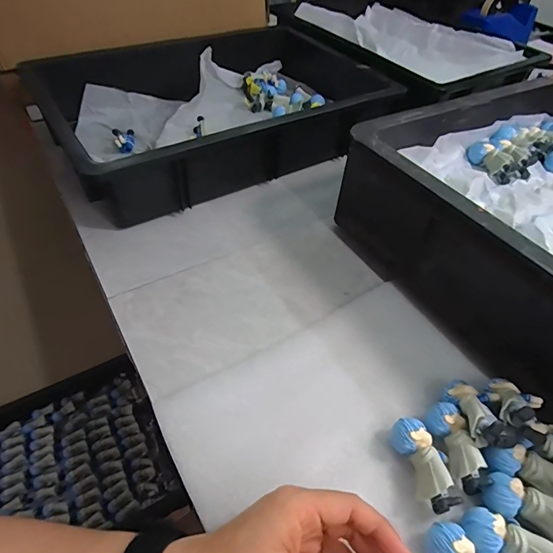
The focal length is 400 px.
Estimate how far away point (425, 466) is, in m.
0.270
